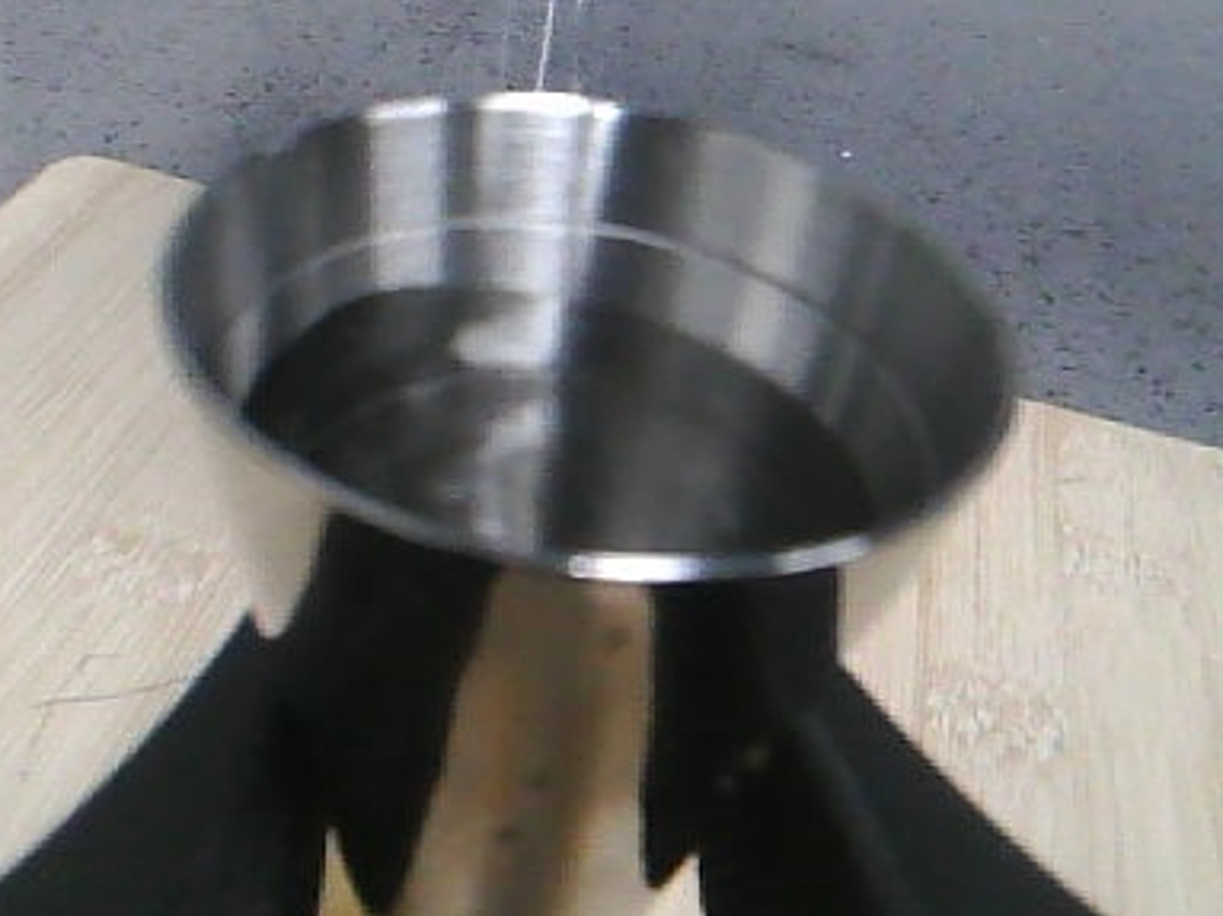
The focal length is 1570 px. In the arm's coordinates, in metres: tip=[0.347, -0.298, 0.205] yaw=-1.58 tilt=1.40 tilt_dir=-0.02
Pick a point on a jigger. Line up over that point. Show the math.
Jigger: pixel (579, 512)
Where the gripper would land: below the picture
Gap right in the picture ≈ 0.003 m
Gap up in the picture ≈ 0.008 m
Picture right, in the arm's axes = (cos(yaw), sin(yaw)) = (cos(-1.58), sin(-1.58)) = (-0.009, -1.000)
Picture up, in the arm's axes = (-sin(yaw), cos(yaw)) = (1.000, -0.009)
Move = gap right * picture right + gap up * picture up = 0.003 * (-0.009, -1.000) + 0.008 * (1.000, -0.009) = (0.008, -0.003) m
Goal = tip + move = (0.347, -0.298) + (0.008, -0.003) = (0.355, -0.301) m
Distance to move = sqrt(0.008^2 + (-0.003)^2) = 0.009 m
Lined up before moving (within 0.02 m)? 0.009 < 0.02, so yes
